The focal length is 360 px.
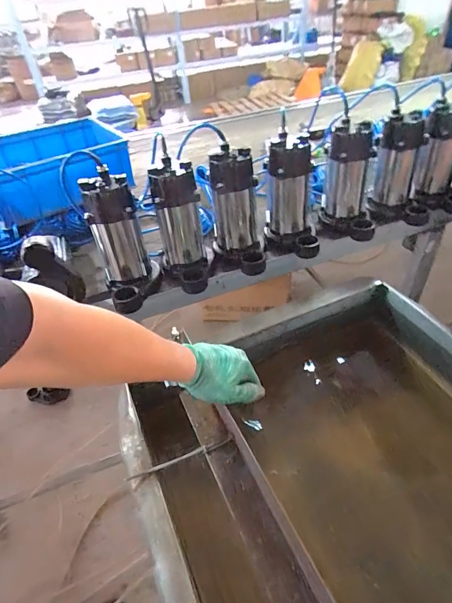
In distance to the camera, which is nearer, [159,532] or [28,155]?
[159,532]

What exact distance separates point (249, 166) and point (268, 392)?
471 mm

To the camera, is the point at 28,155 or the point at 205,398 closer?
the point at 205,398

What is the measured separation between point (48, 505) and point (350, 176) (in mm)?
1403

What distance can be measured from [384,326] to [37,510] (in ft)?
4.18

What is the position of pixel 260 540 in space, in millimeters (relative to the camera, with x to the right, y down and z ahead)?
(40, 283, 425)

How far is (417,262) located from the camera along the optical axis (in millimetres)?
1072

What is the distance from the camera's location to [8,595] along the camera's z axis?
1.04m

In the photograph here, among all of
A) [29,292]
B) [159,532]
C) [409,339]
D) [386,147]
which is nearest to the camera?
[29,292]

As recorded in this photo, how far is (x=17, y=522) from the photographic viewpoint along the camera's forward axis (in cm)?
120.2

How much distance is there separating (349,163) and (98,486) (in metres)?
1.31

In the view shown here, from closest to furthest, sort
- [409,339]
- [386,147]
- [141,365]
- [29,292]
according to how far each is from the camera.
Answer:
1. [29,292]
2. [141,365]
3. [409,339]
4. [386,147]

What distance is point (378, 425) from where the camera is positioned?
0.71 m

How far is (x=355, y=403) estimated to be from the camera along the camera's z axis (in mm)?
733

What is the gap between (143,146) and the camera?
1.52 metres

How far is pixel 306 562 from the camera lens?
39.6 cm

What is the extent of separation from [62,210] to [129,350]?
0.73 metres

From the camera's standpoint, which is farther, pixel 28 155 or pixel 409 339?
pixel 28 155

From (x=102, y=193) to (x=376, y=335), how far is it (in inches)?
23.71

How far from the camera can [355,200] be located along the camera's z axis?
2.923ft

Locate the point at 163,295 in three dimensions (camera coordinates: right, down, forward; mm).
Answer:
(-136, -13, 783)

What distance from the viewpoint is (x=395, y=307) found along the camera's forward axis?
732mm

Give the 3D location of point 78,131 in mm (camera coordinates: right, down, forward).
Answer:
(-488, -561, 1188)
